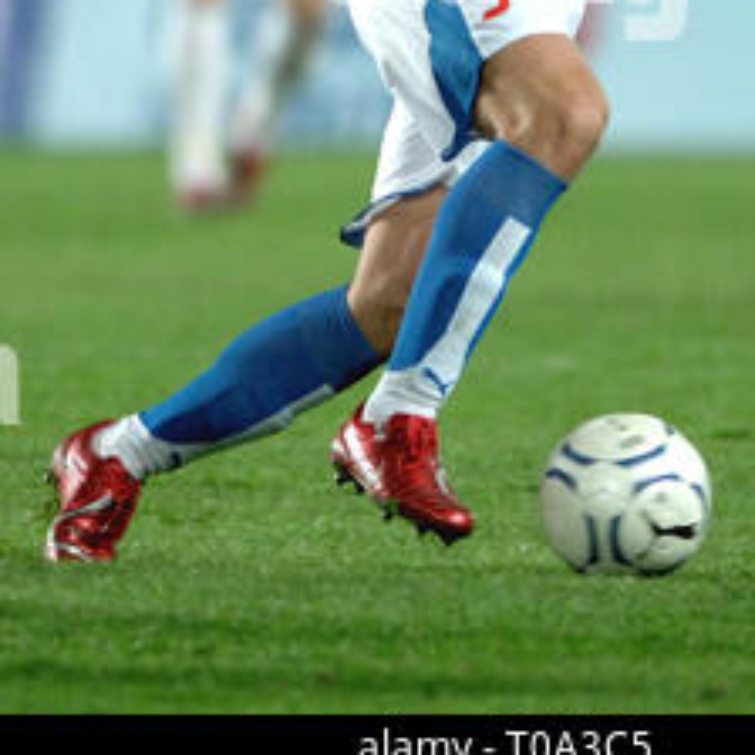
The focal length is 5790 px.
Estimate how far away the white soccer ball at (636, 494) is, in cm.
834.4
